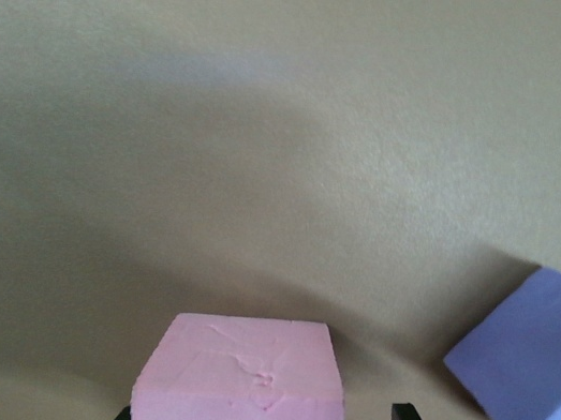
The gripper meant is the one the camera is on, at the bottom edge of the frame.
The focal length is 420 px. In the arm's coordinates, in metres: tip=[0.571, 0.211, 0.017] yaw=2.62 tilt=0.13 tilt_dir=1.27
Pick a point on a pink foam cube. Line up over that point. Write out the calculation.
Pink foam cube: at (236, 414)
Where the gripper would land: (270, 409)
Offset right in the image ≈ -0.008 m
Offset up in the image ≈ 0.024 m
Image right, in the arm's axes = (cos(yaw), sin(yaw)) = (cos(2.62), sin(2.62)) = (-0.867, 0.498)
Image up, in the arm's axes = (-sin(yaw), cos(yaw)) = (-0.498, -0.867)
Move = offset right × image right + offset up × image up = -0.008 × (-0.867, 0.498) + 0.024 × (-0.498, -0.867) = (-0.005, -0.025) m
Goal = tip + move = (0.571, 0.211) + (-0.005, -0.025) = (0.566, 0.186) m
Distance to move = √((-0.005)² + (-0.025)²) = 0.025 m
Lined up before the move (within 0.02 m)? 0.025 ≥ 0.02, so no
